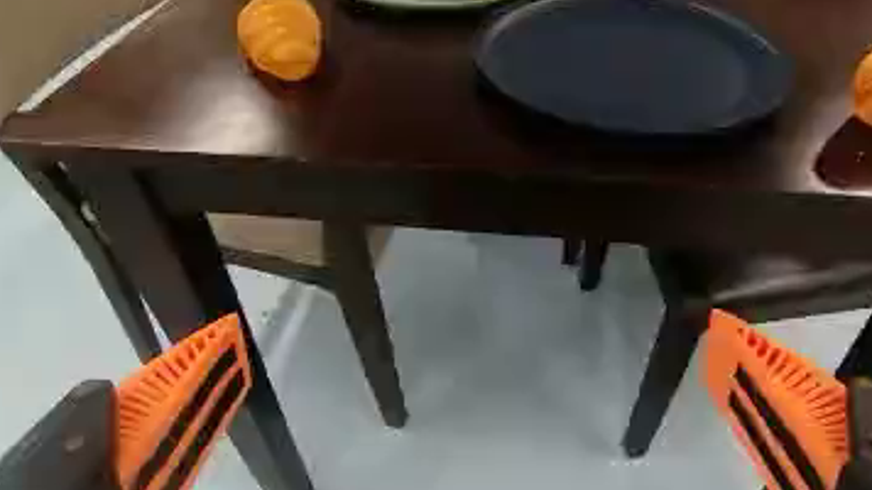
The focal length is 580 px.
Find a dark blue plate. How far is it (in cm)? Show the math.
Pixel: (640, 72)
Opposite edges: (475, 58), (788, 76)
Size in pixels = √((788 − 475)² + (76 − 58)²) = 314 px
Real size ≈ 24.5 cm
Depth = focal length × real size / size in pixels = 580 × 24.5 / 314 = 45.3 cm
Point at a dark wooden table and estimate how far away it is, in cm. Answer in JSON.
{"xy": [405, 91], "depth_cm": 46.3}
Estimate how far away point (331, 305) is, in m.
1.215
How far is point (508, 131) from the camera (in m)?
0.423
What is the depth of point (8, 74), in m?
0.687
